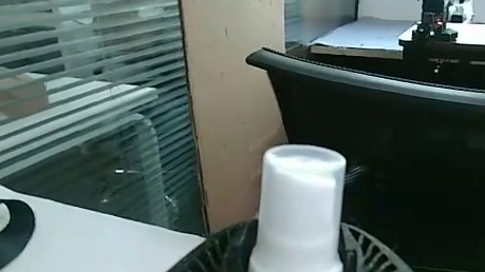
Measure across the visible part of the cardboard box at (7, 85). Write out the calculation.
Physical span ≈ 7.4 cm
Endpoints: (7, 70), (7, 115)
Span in the image = 115 − 70 = 45 px
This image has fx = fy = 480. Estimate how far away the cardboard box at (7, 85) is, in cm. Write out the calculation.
Distance = focal length × physical span / span in the image = 480 × 7.4 / 45 = 78.9 cm
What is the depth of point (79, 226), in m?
0.604
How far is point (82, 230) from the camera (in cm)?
59.3
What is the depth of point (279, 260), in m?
0.123
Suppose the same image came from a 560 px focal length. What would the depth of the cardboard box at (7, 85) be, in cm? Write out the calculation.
Distance = focal length × physical span / span in the image = 560 × 7.4 / 45 = 92.1 cm
